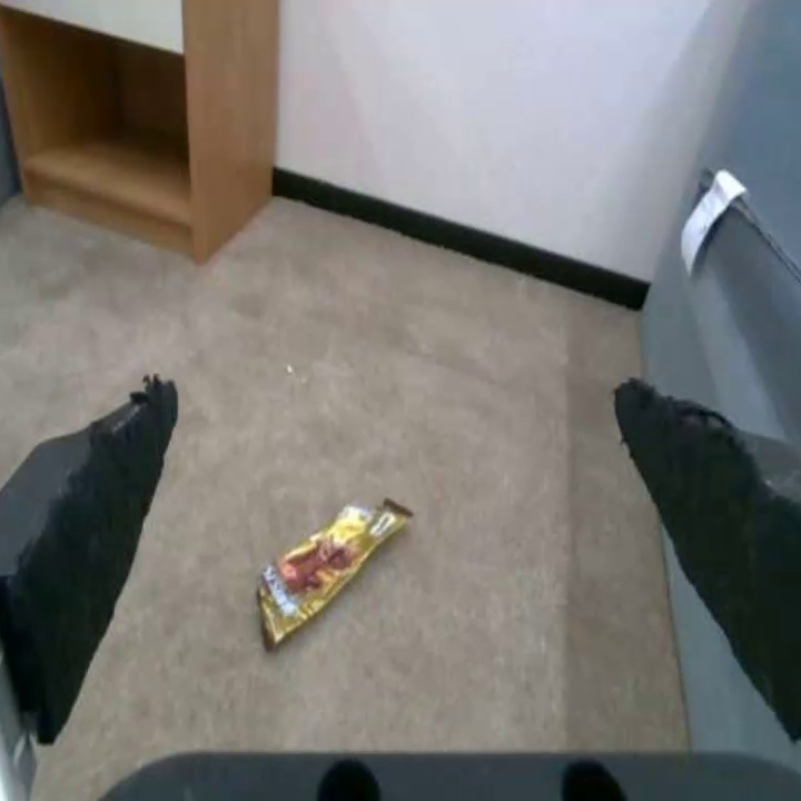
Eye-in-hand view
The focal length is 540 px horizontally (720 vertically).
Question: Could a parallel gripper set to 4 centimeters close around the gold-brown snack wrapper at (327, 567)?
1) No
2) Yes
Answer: 1) No

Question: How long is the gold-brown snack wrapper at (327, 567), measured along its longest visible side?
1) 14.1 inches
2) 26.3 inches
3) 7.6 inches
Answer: 3) 7.6 inches

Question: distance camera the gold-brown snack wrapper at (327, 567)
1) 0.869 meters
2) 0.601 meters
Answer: 2) 0.601 meters

